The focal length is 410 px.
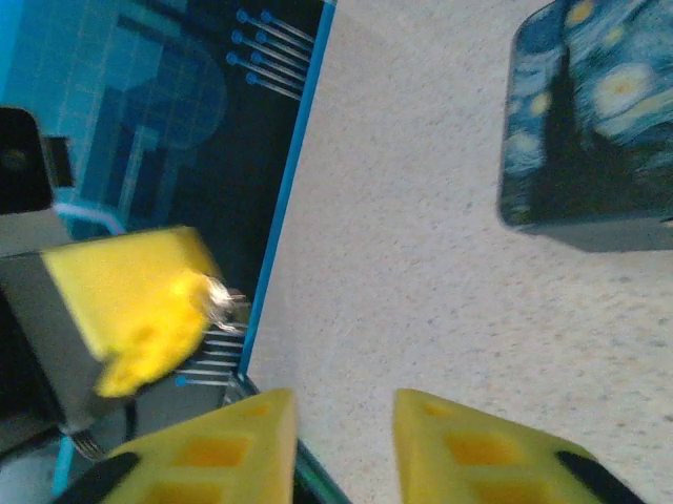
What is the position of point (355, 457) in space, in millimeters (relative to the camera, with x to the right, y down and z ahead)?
(18, 199, 405)

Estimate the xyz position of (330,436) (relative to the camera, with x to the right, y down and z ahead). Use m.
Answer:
(-0.008, 0.198, 0.450)

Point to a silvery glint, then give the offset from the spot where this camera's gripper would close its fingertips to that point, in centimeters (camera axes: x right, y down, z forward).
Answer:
(216, 294), offset (-4.0, -2.3, 3.6)

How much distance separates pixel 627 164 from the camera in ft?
0.574

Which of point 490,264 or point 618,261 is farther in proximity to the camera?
point 490,264

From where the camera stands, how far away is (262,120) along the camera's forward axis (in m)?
0.731

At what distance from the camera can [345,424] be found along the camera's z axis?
43.0 centimetres

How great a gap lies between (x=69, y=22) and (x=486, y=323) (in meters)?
0.679

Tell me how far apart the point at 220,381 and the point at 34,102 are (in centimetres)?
52.1

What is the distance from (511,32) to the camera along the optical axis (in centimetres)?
34.5

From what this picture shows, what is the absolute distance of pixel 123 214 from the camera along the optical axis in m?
0.641

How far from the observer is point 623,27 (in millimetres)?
188

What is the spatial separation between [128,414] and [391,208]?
1.833ft

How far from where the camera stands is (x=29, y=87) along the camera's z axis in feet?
1.856

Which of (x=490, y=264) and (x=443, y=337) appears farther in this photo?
(x=443, y=337)

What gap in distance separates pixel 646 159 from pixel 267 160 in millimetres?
644

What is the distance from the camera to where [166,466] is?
0.201ft

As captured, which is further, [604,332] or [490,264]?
[490,264]
